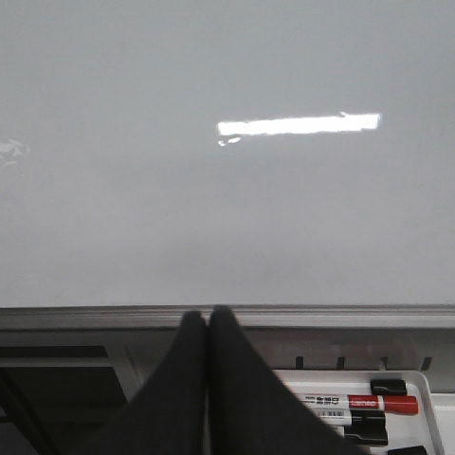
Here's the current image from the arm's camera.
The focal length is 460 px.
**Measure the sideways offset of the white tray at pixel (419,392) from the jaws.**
That's 204 mm to the right.

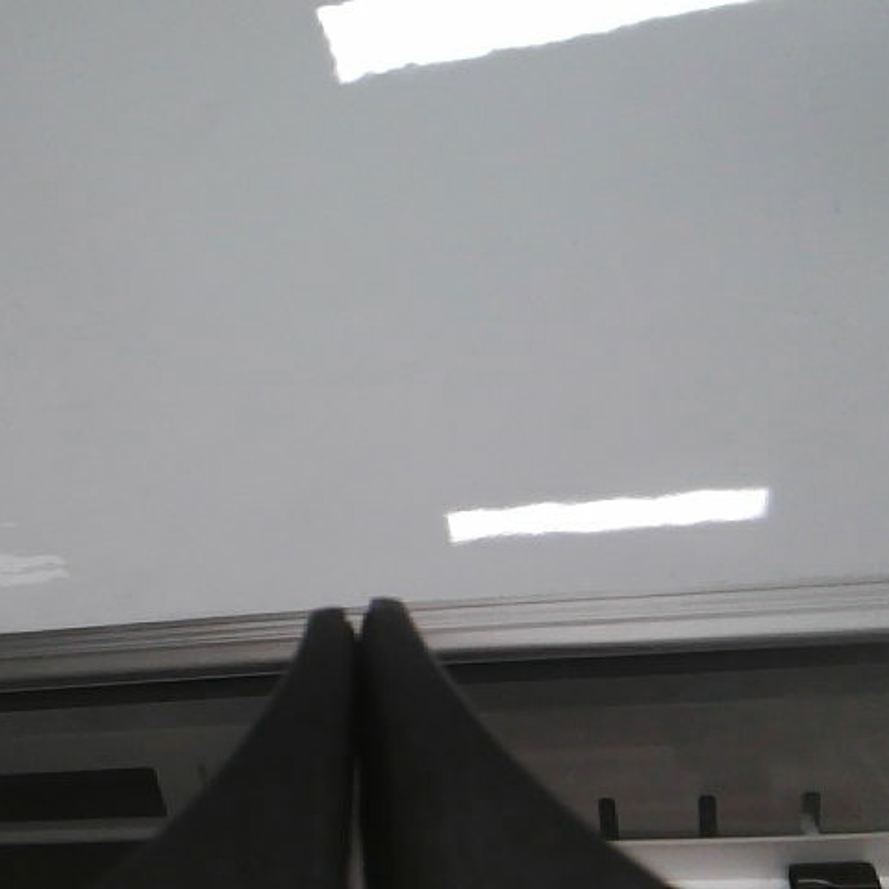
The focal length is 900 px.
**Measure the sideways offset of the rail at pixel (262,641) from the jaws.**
That's 34 mm to the left.

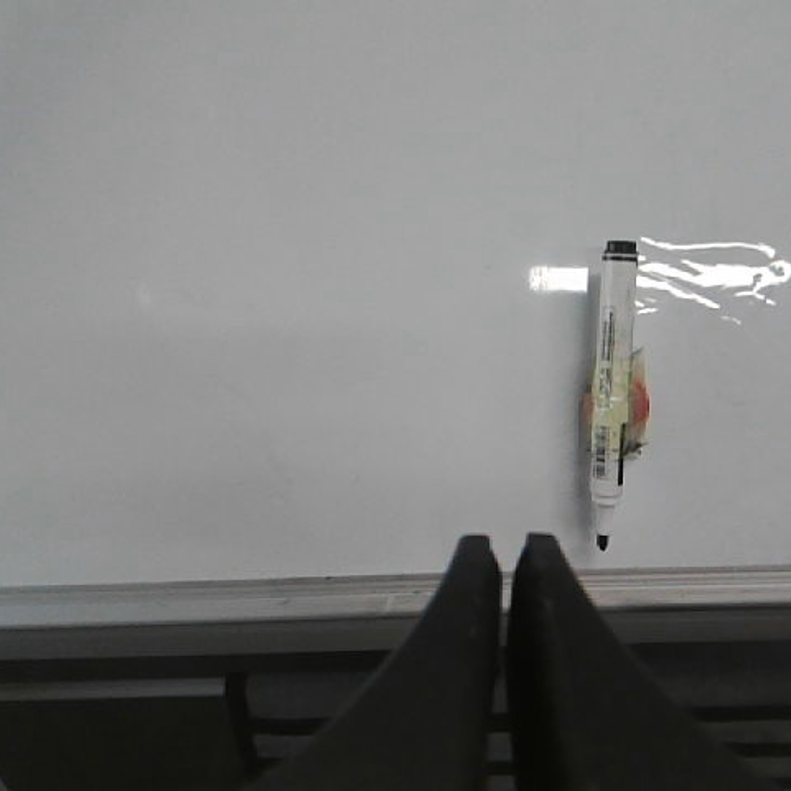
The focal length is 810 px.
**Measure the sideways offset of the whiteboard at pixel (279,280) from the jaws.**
That's 98 mm to the left.

